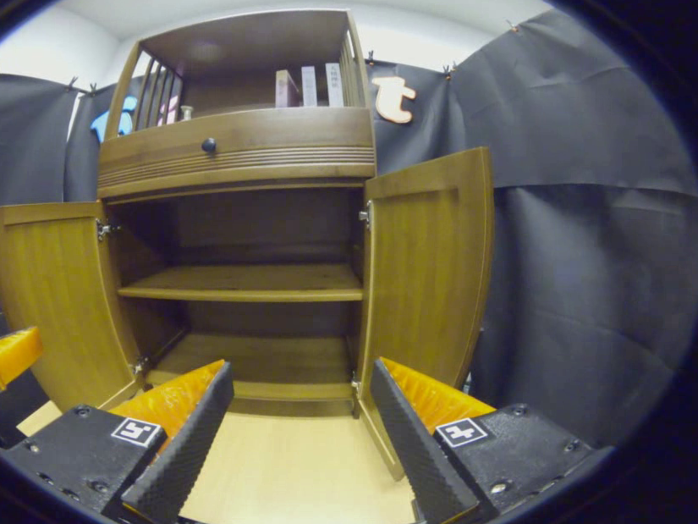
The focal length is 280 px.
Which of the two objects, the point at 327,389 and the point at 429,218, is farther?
the point at 327,389

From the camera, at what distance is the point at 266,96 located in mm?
674

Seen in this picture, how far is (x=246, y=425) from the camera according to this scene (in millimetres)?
492

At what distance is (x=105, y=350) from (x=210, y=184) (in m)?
0.44

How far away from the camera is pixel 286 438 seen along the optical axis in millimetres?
470

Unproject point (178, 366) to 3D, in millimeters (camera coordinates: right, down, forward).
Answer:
(-426, 316, 544)

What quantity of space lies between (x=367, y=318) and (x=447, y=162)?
1.065 ft

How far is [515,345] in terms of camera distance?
2.653 ft

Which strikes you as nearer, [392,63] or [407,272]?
[407,272]

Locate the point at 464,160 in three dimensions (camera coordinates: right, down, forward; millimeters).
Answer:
(102, -96, 200)

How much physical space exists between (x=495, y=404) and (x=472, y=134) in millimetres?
1270

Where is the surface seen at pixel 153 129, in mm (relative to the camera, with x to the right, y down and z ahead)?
(-347, -284, 342)

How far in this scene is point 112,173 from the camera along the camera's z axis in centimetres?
33.4

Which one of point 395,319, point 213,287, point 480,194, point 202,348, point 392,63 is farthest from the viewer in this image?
point 392,63

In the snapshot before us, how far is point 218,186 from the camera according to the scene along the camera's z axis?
0.40 metres

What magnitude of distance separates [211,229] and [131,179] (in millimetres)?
358

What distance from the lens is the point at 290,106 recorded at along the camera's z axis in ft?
1.92

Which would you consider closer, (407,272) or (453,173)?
(453,173)

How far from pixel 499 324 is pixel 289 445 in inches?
34.78

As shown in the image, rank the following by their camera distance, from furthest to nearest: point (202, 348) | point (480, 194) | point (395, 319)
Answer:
1. point (202, 348)
2. point (395, 319)
3. point (480, 194)

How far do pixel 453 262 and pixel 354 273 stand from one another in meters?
0.38

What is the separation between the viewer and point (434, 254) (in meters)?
0.27

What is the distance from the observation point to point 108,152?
12.58 inches
